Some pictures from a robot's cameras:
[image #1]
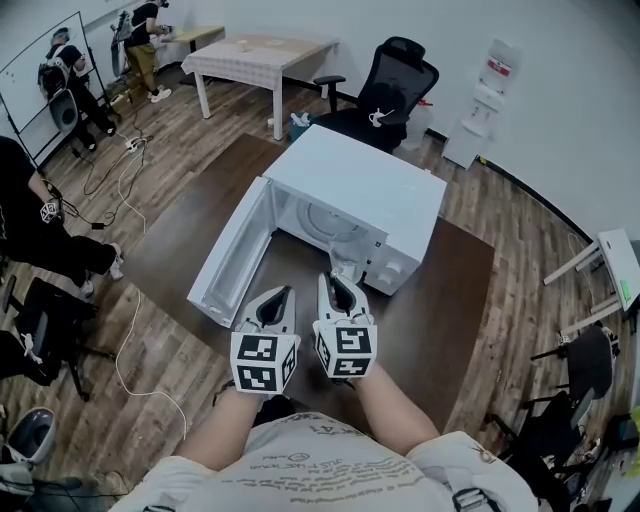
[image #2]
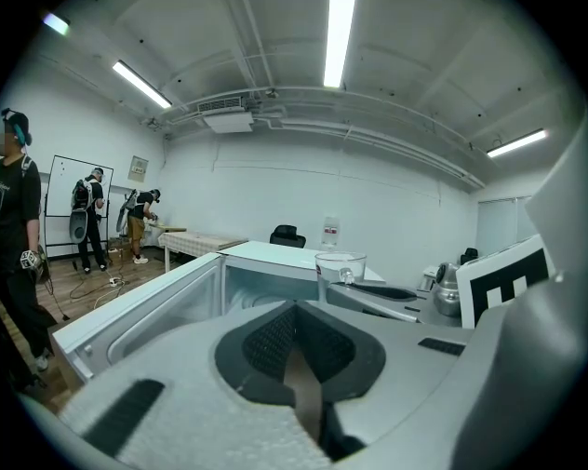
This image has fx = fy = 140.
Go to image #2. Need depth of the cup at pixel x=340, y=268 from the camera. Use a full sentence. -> The distance between the camera and the cup at pixel x=340, y=268 comes out to 17 cm.
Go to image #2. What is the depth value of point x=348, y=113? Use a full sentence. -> From where the picture was taken, point x=348, y=113 is about 208 cm away.
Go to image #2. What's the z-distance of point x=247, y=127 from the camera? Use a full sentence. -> The camera sees point x=247, y=127 at a depth of 224 cm.
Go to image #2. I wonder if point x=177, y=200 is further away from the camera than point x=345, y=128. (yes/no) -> yes
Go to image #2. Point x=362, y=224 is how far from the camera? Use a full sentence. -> Point x=362, y=224 has a depth from the camera of 248 cm.
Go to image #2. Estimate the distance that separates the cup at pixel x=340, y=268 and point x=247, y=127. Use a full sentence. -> Point x=247, y=127 lies at a distance from the cup at pixel x=340, y=268 of about 312 cm.
